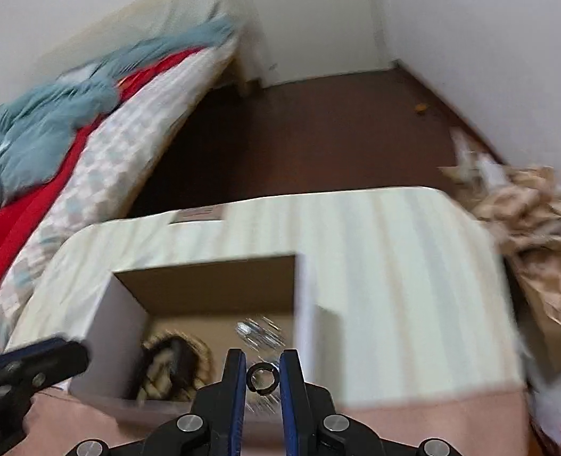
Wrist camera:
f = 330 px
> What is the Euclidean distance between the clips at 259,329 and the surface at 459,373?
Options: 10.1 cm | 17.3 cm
17.3 cm
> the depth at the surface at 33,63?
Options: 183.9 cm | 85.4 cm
183.9 cm
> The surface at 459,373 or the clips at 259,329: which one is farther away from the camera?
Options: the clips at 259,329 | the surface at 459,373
the clips at 259,329
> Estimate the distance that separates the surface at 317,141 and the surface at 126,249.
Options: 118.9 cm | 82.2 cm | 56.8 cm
118.9 cm
